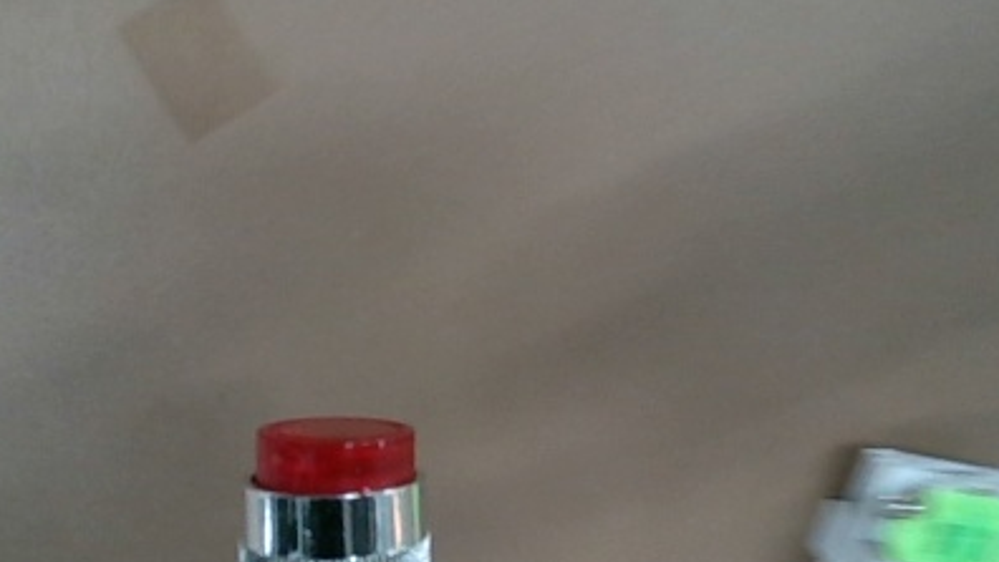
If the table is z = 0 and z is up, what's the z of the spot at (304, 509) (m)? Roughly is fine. 0.09
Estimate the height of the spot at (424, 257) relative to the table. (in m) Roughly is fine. 0.00
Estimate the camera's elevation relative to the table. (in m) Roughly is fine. 0.22
